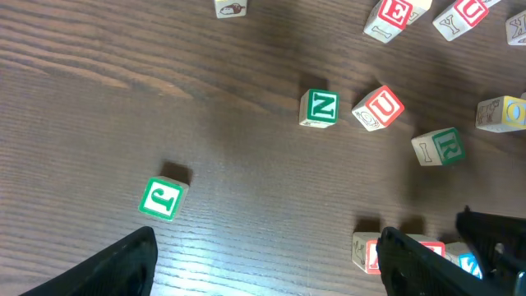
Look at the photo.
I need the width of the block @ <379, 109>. 3.9 cm
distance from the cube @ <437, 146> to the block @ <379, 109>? 6.8 cm
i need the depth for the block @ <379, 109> 25.0 cm
